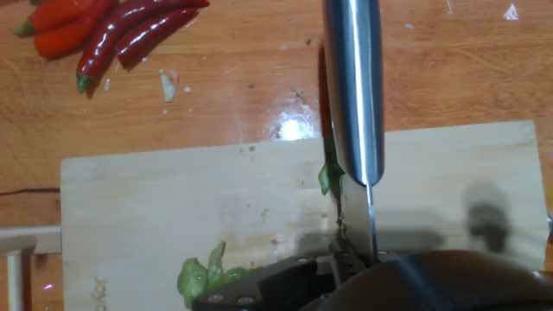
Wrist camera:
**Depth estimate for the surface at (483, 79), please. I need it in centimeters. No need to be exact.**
approximately 29 cm

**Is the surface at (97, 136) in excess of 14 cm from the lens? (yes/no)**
yes

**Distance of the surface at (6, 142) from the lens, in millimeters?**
approximately 303 mm

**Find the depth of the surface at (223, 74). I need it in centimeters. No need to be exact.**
approximately 30 cm

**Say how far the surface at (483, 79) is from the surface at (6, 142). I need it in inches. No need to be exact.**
approximately 14 in

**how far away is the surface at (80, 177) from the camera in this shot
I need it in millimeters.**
approximately 278 mm

